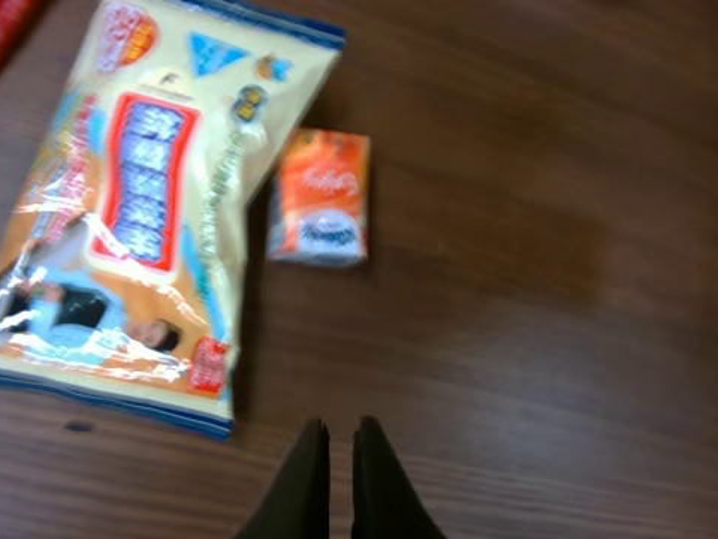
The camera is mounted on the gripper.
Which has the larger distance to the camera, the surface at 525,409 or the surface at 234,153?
the surface at 525,409
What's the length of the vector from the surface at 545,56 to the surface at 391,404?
~27.6 cm
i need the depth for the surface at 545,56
~36.2 cm
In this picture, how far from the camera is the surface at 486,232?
~32.9 cm
